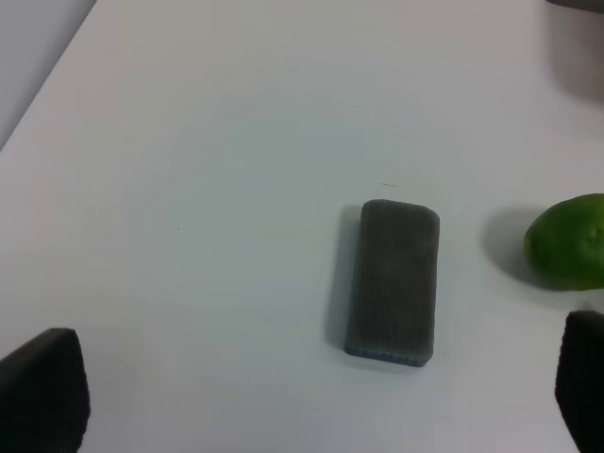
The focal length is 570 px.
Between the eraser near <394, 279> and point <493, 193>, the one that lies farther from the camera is point <493, 193>.
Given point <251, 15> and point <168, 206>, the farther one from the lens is point <251, 15>.
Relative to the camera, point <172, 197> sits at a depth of 37.6 cm.
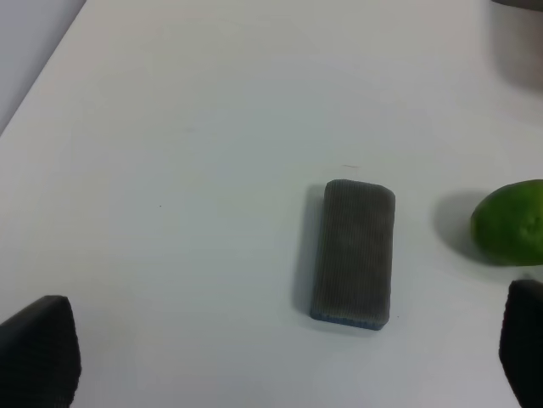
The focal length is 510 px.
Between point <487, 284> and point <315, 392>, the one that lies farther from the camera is point <487, 284>.
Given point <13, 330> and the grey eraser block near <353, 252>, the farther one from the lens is the grey eraser block near <353, 252>.
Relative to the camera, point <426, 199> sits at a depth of 37.6 cm.
